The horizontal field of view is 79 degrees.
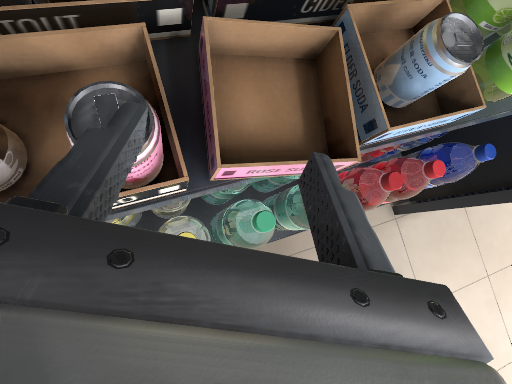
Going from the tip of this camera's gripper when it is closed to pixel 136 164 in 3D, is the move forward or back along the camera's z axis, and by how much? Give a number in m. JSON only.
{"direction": "forward", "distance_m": 0.036}

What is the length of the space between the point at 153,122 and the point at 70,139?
4.6cm

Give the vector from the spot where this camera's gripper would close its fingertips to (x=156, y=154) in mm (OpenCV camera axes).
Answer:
(-53, -3, 53)

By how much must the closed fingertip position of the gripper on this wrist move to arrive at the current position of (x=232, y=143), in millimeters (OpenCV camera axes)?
(-9, -23, 134)

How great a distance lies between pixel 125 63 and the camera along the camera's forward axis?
0.269 meters

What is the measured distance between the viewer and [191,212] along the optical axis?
73.0cm

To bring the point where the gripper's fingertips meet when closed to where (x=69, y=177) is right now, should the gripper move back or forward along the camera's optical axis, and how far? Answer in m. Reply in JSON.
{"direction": "back", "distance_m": 0.065}

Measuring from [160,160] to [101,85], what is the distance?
7.0 cm

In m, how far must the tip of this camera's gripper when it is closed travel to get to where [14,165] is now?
0.170

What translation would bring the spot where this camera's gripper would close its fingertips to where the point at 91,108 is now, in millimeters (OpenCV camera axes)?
(-81, -26, 25)

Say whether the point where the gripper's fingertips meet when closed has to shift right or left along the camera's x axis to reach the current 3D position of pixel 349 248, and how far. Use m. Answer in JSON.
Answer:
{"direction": "right", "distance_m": 0.044}

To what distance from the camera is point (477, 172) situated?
78.9 centimetres

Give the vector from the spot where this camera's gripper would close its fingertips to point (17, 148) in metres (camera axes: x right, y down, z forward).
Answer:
(-0.157, -0.009, 0.068)

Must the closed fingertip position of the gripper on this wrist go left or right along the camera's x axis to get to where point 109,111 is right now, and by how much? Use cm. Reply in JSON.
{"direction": "left", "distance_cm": 7.1}

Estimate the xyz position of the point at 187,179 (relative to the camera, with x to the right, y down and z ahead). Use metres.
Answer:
(-0.049, -0.009, 0.223)

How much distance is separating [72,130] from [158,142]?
0.153ft

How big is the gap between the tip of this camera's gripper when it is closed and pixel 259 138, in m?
0.146

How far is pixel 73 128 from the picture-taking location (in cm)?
17.2

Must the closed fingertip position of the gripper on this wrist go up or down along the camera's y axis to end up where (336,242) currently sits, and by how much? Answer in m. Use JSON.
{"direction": "down", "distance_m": 0.040}

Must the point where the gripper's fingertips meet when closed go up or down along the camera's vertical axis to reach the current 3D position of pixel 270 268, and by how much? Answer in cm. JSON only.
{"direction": "down", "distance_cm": 3.8}
